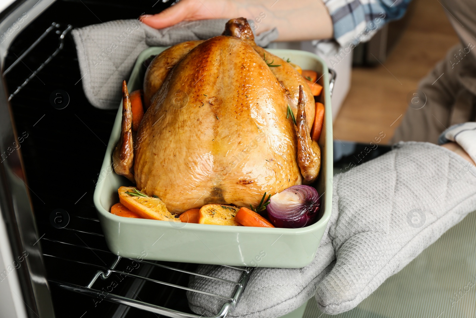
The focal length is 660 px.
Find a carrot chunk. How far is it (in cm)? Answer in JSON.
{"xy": [251, 219], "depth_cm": 70.3}
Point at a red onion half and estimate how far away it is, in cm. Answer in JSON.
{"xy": [294, 207], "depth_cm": 71.3}
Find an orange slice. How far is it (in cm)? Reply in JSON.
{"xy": [145, 205], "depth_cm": 71.1}
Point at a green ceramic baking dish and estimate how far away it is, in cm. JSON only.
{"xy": [217, 236], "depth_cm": 67.0}
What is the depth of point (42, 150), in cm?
86.7
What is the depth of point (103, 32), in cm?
82.4
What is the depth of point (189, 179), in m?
0.72
